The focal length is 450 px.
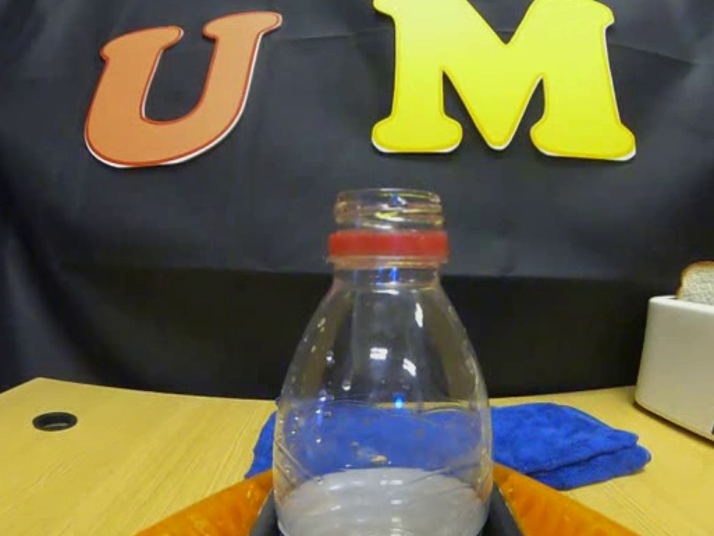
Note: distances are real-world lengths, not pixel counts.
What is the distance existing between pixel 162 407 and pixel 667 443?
0.546 metres

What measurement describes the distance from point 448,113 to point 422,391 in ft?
1.530

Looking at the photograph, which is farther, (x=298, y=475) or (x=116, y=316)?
(x=116, y=316)

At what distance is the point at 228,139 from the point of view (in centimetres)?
49.9

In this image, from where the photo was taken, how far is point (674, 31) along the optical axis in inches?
18.38

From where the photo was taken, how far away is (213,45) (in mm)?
512

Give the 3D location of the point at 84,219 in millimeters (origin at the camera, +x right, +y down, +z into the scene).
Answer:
(-359, -77, 504)

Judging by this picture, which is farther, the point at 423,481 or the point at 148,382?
the point at 148,382

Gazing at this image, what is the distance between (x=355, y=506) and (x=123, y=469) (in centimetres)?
31.1

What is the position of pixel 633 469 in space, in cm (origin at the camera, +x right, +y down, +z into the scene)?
(23.0, 19.0, 28.2)

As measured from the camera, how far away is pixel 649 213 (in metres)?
0.472

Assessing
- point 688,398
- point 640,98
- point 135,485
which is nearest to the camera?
point 135,485

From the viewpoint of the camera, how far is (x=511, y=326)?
487mm

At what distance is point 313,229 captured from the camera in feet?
1.602

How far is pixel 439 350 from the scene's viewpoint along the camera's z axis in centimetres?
10.0

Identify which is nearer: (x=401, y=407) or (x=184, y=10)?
(x=401, y=407)

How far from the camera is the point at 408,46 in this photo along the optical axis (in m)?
0.486

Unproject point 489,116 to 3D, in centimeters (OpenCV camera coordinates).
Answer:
(15.2, -20.5, 48.0)

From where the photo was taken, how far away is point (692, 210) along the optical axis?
18.50 inches

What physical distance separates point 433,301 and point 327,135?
43.1 cm

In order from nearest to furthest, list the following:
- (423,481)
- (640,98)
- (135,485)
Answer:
(423,481), (135,485), (640,98)

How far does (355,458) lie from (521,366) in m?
0.458

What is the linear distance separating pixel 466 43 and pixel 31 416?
2.358ft
